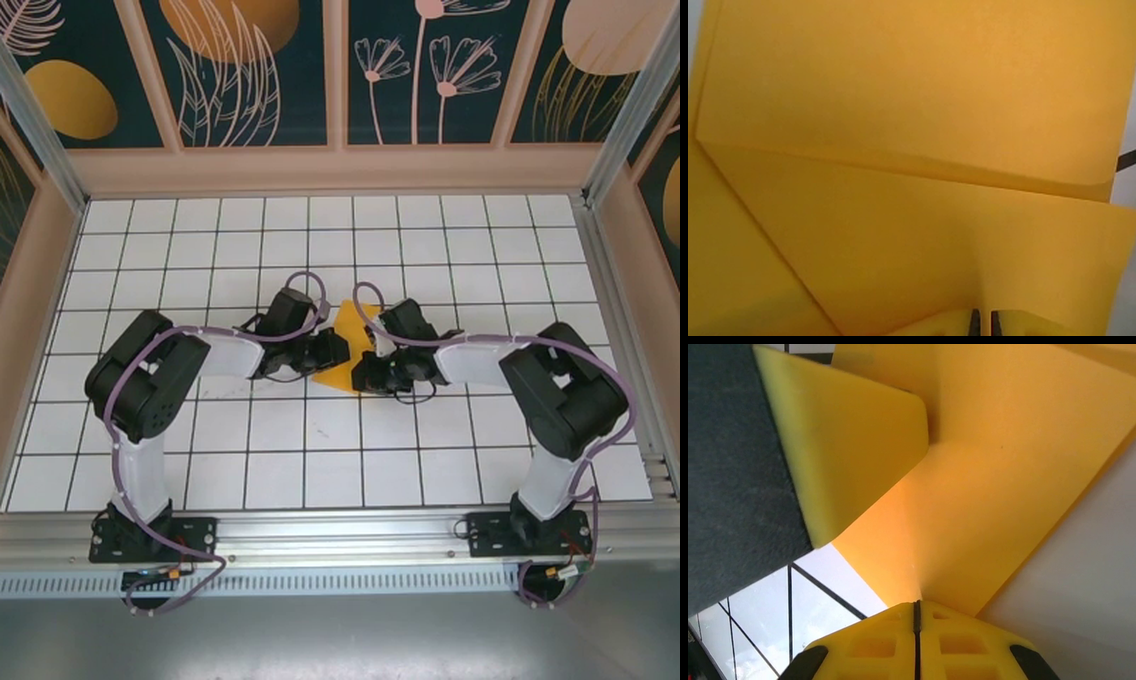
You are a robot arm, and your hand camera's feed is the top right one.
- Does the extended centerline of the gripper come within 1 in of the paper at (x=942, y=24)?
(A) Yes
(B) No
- B
